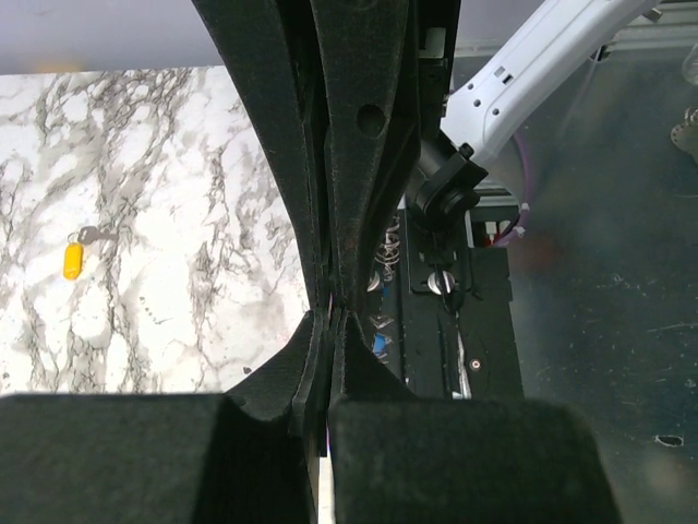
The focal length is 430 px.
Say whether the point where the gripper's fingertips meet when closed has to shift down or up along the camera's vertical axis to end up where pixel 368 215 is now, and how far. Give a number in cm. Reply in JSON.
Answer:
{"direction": "up", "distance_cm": 3.7}

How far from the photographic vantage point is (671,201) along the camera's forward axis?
0.520m

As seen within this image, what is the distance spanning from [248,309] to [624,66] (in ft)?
2.027

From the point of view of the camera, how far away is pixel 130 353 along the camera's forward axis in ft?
1.574

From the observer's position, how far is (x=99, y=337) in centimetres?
48.8

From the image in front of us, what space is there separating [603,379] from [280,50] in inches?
18.70

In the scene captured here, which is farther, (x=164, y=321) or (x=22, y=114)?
(x=22, y=114)

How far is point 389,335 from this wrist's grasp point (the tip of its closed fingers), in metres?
0.337

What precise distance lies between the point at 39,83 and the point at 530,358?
2.592 feet

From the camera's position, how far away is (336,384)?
8.4 cm

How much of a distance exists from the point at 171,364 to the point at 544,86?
1.506 feet

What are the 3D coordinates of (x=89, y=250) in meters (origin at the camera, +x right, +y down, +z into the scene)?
(-0.329, -0.021, 0.531)

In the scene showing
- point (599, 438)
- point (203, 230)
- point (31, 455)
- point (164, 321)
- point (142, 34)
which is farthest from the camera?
point (142, 34)

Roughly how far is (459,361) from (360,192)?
370 millimetres

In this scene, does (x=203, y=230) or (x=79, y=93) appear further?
(x=79, y=93)

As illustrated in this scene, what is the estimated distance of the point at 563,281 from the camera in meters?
0.488

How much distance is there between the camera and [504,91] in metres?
0.357

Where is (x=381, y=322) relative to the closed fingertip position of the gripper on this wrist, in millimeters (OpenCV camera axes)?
(39, 44, 335)

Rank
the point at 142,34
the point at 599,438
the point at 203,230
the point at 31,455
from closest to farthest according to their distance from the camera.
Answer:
1. the point at 31,455
2. the point at 599,438
3. the point at 203,230
4. the point at 142,34

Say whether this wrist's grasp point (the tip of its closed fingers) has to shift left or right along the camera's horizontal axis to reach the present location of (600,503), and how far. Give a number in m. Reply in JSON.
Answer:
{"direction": "right", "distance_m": 0.024}

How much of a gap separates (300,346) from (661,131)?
0.649m

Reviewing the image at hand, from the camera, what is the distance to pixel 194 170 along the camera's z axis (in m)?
0.569

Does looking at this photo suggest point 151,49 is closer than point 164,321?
No

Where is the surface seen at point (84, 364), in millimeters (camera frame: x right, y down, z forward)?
(-302, 109, 477)

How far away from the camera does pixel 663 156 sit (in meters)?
0.543

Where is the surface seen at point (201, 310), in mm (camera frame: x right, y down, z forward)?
(-176, 50, 495)

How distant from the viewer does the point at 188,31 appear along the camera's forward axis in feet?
2.014
